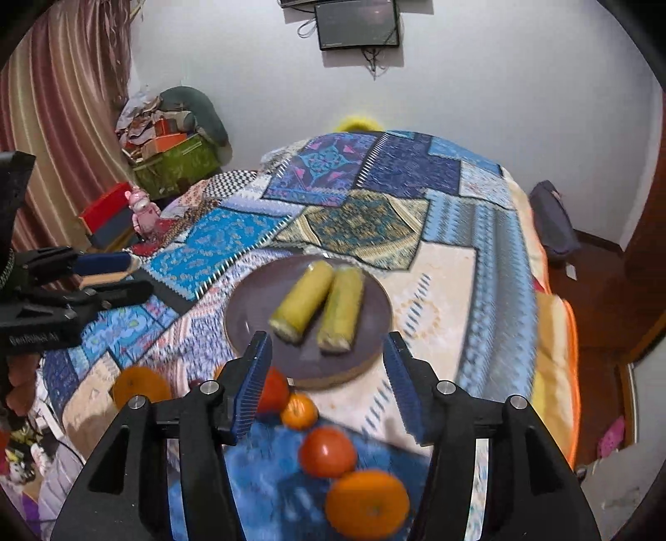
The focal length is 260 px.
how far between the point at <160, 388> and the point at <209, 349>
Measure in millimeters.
79 millimeters
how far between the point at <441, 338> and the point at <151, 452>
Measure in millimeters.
271 millimeters
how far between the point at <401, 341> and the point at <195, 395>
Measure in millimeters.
83 millimeters
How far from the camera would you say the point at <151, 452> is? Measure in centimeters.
It's roughly 4.9 centimeters from the lens.
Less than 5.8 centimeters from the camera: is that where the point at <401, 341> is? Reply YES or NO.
NO.
